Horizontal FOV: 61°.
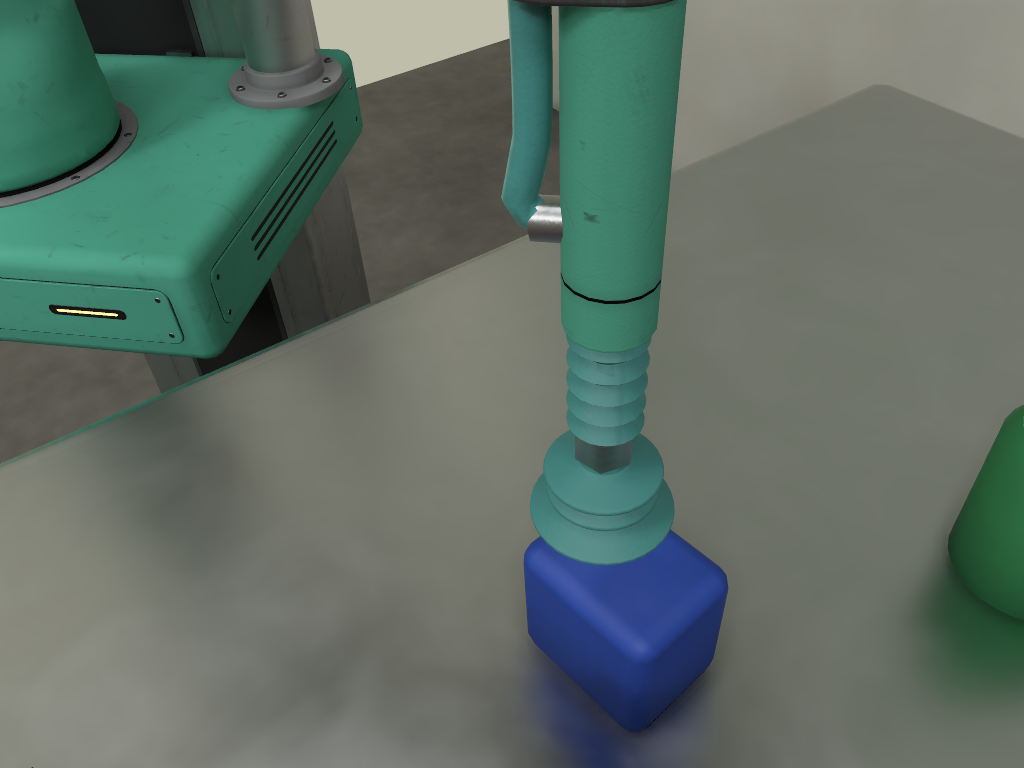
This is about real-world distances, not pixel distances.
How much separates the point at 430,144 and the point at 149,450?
2.159 metres

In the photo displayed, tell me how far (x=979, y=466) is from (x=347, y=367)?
0.854ft

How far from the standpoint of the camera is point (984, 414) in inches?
13.75

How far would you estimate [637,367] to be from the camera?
6.46 inches

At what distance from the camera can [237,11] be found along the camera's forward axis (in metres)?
0.635

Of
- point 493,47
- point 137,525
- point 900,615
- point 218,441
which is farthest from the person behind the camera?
point 493,47

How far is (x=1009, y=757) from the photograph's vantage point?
0.823 feet

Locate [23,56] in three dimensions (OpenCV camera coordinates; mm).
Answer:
(-309, -207, 550)

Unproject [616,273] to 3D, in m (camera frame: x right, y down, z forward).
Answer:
(0.017, -0.018, 0.144)

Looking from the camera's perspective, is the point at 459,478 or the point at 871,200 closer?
the point at 459,478

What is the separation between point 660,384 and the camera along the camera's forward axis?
1.217 ft

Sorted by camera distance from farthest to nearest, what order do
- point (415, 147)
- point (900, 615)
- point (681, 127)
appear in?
point (415, 147)
point (681, 127)
point (900, 615)

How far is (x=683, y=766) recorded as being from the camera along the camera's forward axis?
0.253m

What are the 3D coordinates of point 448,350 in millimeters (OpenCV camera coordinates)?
(-29, -15, 394)

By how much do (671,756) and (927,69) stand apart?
1.581 m

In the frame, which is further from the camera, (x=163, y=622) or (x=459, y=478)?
(x=459, y=478)

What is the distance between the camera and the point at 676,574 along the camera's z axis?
243mm

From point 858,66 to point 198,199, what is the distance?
144.7cm

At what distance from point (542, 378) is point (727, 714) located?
0.161 metres

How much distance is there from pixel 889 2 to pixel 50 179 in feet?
4.763

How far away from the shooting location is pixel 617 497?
0.598ft

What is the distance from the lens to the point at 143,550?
1.049 feet

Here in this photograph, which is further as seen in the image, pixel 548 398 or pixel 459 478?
pixel 548 398
